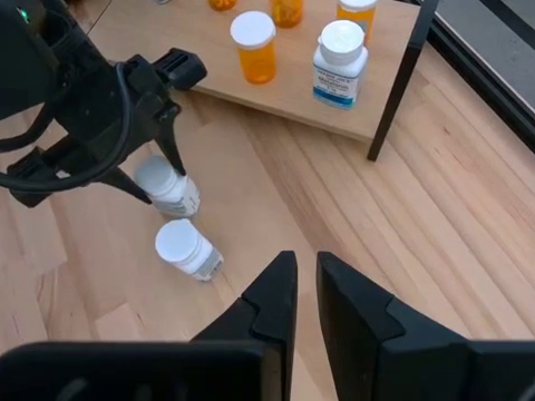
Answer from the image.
If a visual-servo error is the white cap at 251,27's pixel position minus the white bottle at 340,57's, does the x part of that error point left or right? Return JSON.
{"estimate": "left"}

Sweeping the gripper from the image's right edge toward its left edge, which object does it meet first, the white bottle at 340,57 or the white cap at 251,27? Return JSON.
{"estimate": "the white bottle"}

